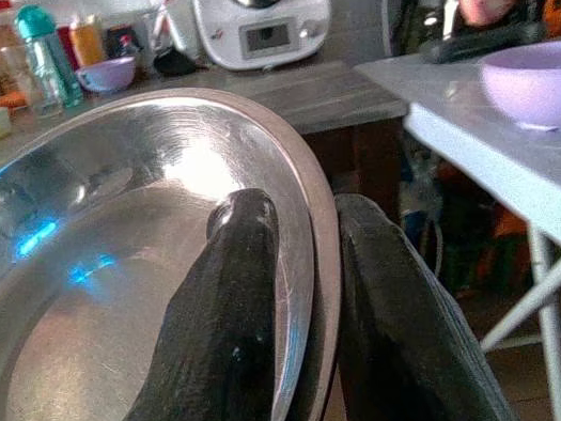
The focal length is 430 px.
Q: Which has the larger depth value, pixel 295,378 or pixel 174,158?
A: Pixel 174,158.
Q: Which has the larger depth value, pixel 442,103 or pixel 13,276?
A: Pixel 442,103.
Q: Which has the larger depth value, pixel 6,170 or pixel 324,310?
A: Pixel 6,170.
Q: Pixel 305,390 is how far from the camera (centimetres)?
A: 6.8 centimetres.
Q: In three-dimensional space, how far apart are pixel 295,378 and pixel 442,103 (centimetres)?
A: 51.5 centimetres.
